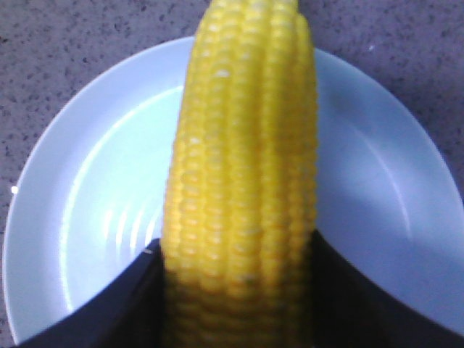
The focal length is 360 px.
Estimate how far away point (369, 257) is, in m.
0.146
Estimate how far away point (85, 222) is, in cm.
16.5
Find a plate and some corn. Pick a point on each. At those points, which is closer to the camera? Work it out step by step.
Plate: pixel (85, 209), depth ≈ 16.5 cm
Corn: pixel (241, 203), depth ≈ 9.4 cm
Comparison: 9.4 < 16.5
Answer: corn
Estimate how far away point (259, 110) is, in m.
0.098
